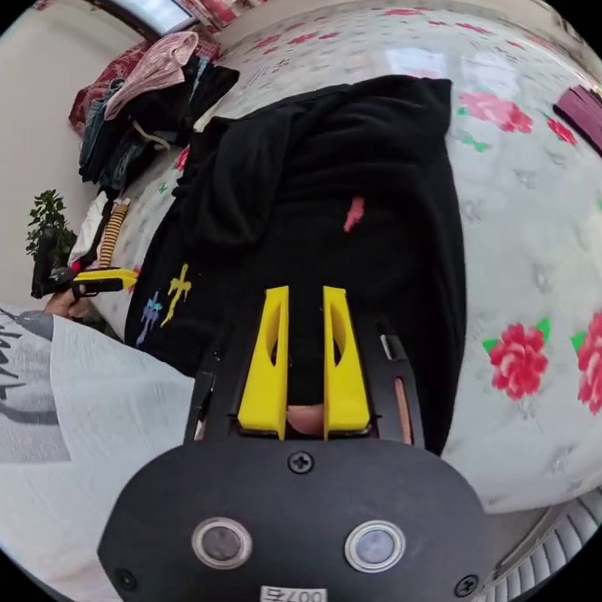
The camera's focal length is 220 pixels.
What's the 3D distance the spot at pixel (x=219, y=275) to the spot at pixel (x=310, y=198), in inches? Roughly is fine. About 7 inches
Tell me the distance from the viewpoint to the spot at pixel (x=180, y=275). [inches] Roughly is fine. About 14 inches
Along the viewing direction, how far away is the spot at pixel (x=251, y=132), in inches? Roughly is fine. About 11 inches
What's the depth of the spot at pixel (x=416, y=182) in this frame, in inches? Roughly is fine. About 8 inches
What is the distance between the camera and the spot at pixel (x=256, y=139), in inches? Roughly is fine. About 11 inches
